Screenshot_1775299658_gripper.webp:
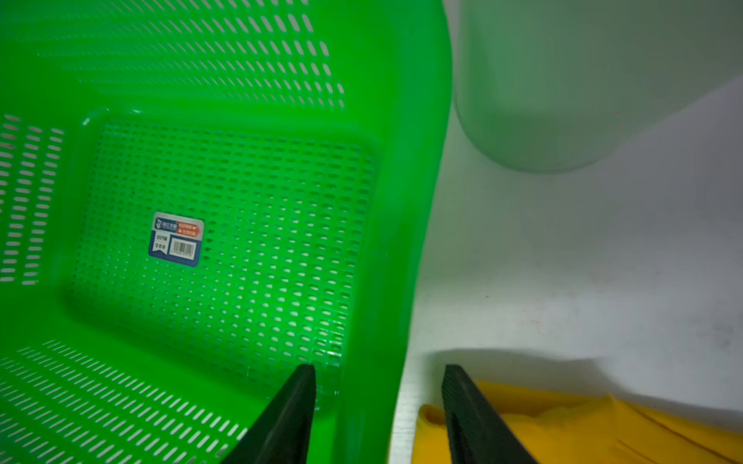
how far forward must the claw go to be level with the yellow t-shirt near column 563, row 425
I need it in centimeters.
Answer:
0.9 cm.
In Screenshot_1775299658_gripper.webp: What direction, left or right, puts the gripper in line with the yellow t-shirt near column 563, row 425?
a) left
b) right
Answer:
b)
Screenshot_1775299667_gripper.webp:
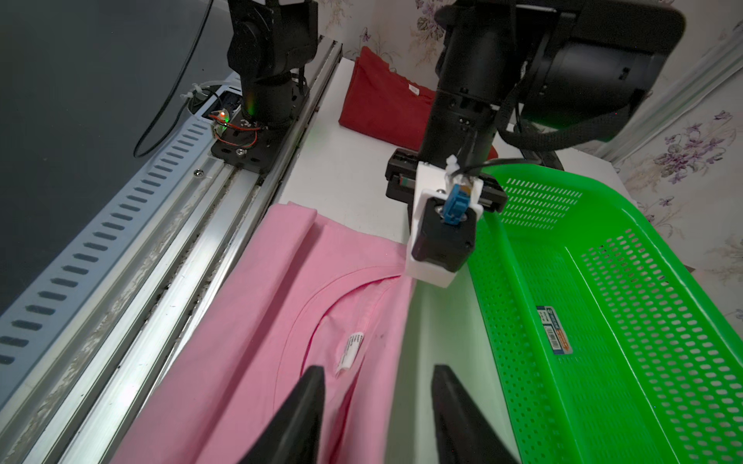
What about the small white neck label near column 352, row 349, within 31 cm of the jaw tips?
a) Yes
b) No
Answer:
a)
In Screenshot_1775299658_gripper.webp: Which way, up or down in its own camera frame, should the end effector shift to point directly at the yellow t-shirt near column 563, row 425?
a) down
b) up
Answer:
a)
